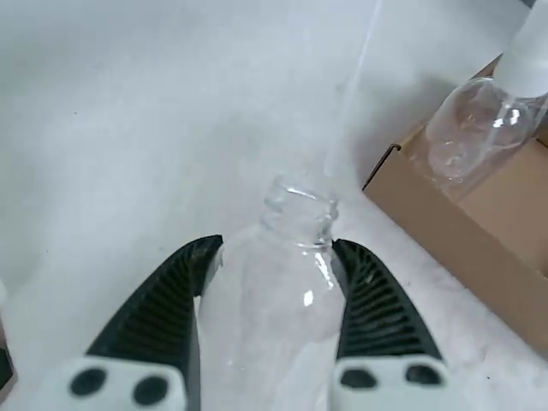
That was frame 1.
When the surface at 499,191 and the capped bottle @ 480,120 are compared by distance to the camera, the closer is the capped bottle @ 480,120.
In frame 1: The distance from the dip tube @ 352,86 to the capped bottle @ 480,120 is 17 cm.
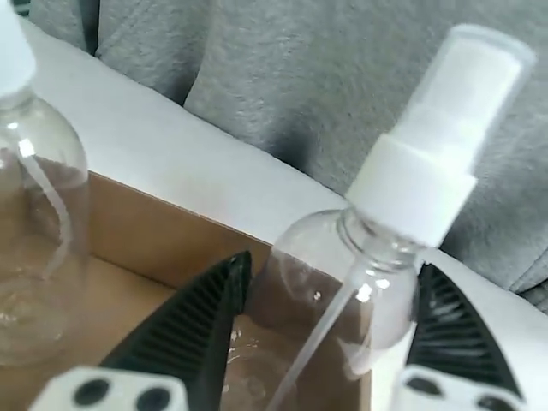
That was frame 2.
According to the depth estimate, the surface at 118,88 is 32 cm from the camera.
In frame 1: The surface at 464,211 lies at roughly 22 cm from the camera.
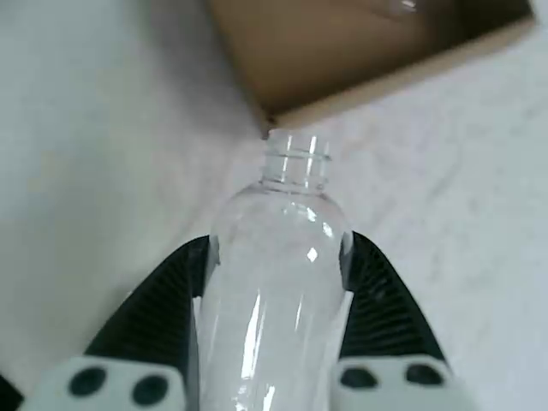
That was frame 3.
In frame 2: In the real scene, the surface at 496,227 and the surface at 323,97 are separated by 16 cm, point to point.
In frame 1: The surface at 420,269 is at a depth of 27 cm.
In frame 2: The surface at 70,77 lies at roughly 31 cm from the camera.
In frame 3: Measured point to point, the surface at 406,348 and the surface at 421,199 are 19 cm apart.
